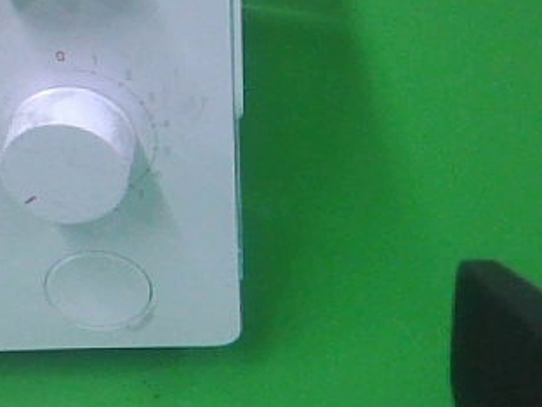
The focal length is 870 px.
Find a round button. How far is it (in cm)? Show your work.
Location: (101, 291)
Edges: (46, 291), (152, 291)
Size in the image = 152 - 46 = 106 px
Real size ≈ 3.4 cm
Depth = focal length × real size / size in the image = 870 × 3.4 / 106 = 27.9 cm
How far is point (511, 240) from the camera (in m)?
0.36
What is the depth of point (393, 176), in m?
0.40
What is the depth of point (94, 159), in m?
0.23
